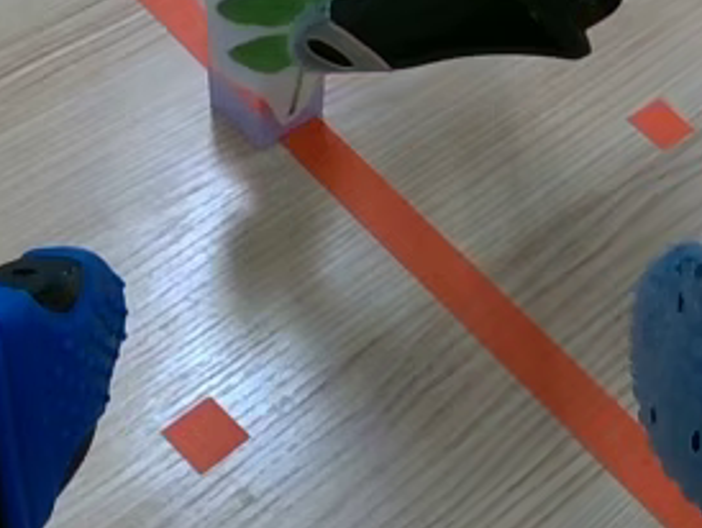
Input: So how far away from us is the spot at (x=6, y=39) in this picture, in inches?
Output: I'd estimate 16.1 in.
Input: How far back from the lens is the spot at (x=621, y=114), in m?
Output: Maybe 0.407 m.
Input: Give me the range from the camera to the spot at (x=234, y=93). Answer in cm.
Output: It's 36.8 cm away.
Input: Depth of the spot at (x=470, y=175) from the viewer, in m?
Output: Depth: 0.384 m.
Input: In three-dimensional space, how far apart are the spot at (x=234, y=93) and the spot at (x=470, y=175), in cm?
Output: Straight line: 9.4 cm.
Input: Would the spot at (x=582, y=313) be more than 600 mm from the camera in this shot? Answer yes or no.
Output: no
